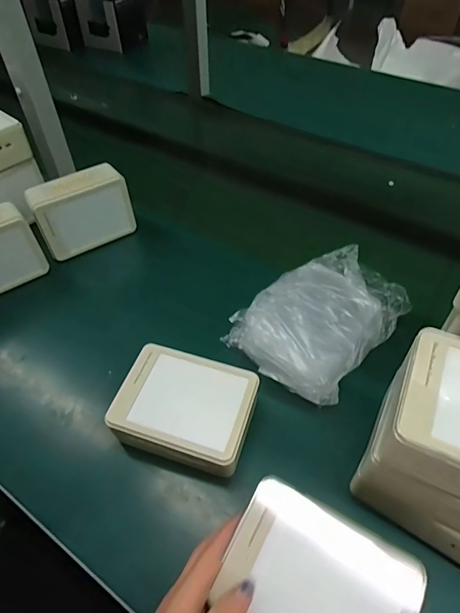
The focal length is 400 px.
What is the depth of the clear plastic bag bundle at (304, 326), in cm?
50.2
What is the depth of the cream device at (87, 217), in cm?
61.8
